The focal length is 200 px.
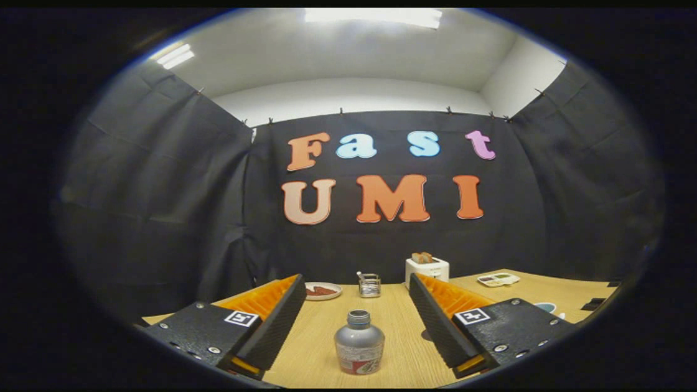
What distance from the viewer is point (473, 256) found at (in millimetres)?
859

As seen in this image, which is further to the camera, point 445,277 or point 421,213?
point 421,213

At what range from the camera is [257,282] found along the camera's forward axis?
3.156 feet

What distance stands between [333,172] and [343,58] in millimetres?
1493

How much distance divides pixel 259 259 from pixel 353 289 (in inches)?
21.98

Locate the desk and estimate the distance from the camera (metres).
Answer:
[396,323], 0.442 metres

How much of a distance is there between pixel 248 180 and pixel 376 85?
5.192 feet

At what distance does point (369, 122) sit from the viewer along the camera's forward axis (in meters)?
1.145

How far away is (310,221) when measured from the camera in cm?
104.9

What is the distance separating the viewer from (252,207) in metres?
1.074

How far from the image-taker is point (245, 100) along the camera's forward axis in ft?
5.768

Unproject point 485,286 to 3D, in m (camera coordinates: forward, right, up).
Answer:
(0.605, 0.557, -0.410)

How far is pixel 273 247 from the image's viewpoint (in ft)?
3.457

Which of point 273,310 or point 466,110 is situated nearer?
point 273,310

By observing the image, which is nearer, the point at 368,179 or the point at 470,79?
the point at 368,179

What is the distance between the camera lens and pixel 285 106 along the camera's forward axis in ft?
5.529

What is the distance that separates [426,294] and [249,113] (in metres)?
2.137

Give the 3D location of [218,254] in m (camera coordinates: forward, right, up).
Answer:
(0.850, -0.673, -0.335)
